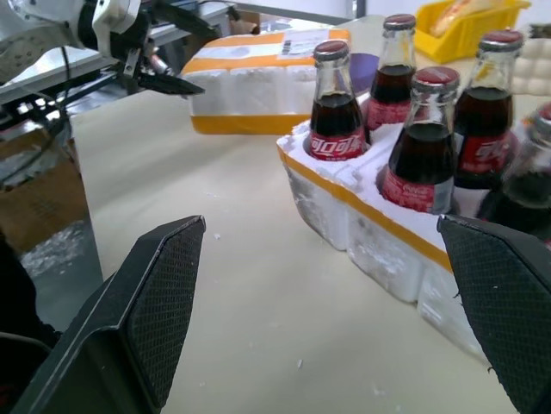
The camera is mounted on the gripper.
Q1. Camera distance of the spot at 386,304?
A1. Maybe 294 mm.

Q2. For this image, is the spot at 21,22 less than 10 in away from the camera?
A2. no

